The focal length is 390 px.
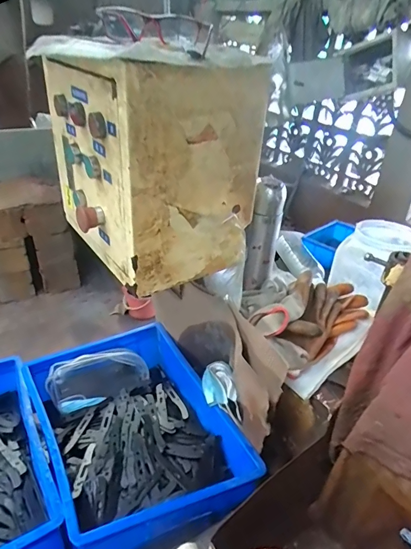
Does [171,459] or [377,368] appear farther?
[171,459]

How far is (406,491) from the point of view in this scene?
1.519ft

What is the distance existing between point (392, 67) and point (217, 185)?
2445 mm

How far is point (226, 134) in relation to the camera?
0.502 m

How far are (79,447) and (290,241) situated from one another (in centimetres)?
67.4

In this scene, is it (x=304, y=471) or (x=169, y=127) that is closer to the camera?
(x=169, y=127)

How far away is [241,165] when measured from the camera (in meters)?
0.537

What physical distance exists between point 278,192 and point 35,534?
60.9 centimetres

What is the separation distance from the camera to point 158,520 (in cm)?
55.3

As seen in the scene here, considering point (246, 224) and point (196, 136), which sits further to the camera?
point (246, 224)

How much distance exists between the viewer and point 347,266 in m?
0.776

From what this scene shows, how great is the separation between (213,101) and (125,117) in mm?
109

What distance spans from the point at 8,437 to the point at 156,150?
60.3 cm

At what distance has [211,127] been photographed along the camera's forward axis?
0.486 m

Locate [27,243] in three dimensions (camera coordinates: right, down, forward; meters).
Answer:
(-0.915, -0.160, 2.012)

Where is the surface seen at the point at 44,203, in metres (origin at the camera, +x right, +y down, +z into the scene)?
(-0.764, -0.337, 1.853)

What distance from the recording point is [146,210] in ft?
1.586

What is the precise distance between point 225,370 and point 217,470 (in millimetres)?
171

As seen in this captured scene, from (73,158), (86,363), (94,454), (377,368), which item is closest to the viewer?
(377,368)

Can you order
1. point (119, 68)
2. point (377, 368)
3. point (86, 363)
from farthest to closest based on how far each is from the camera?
point (86, 363) → point (377, 368) → point (119, 68)

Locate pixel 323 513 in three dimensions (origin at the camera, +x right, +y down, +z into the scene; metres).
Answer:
(0.186, 0.378, 0.619)

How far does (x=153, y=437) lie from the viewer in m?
0.726

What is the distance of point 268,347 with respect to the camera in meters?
0.611
